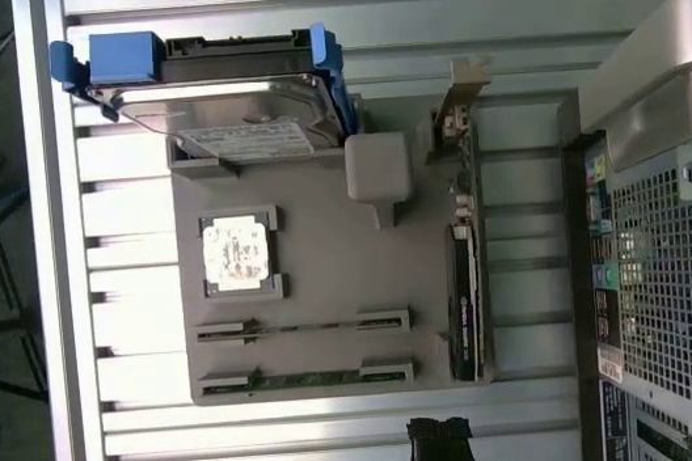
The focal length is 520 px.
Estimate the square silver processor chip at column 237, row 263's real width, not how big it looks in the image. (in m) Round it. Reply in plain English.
Edge to edge, the square silver processor chip at column 237, row 263 spans 0.04 m.
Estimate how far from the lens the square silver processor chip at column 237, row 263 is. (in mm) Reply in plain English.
The square silver processor chip at column 237, row 263 has a depth from the camera of 348 mm.
